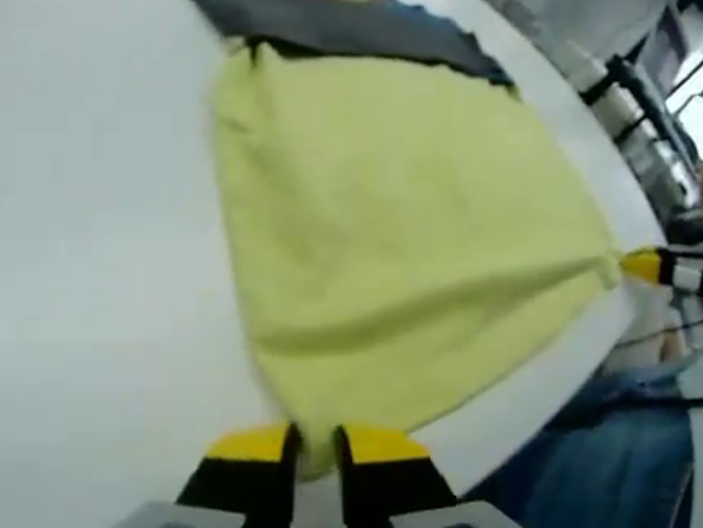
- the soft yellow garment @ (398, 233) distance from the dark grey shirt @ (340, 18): 229 mm.
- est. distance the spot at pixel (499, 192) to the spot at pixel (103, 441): 268 mm.
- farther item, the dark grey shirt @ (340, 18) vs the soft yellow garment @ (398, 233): The dark grey shirt.
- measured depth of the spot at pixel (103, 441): 88 mm.
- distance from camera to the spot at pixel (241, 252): 138 mm.
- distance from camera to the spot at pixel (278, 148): 167 mm.
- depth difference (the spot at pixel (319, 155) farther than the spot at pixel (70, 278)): 71 mm.
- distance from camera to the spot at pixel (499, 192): 230 mm.
